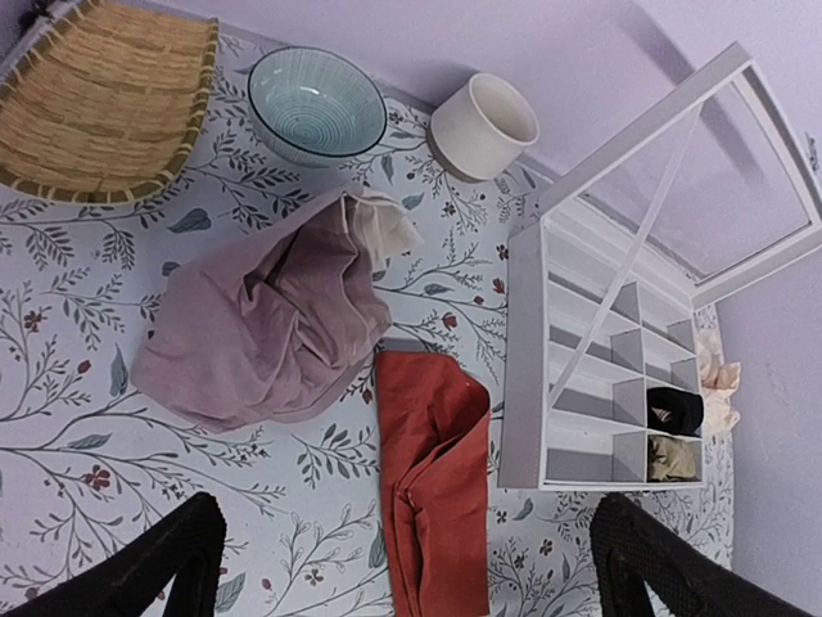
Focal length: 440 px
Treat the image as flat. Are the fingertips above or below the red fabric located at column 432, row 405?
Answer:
Below.
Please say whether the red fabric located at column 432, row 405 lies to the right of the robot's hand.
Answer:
Yes
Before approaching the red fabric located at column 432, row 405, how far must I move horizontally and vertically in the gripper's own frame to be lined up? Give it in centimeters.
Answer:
Right: 1.8 cm / down: 11.9 cm.
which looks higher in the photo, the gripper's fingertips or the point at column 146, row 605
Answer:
The gripper's fingertips.
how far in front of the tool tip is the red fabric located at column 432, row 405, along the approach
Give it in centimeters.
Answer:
19.3 cm.
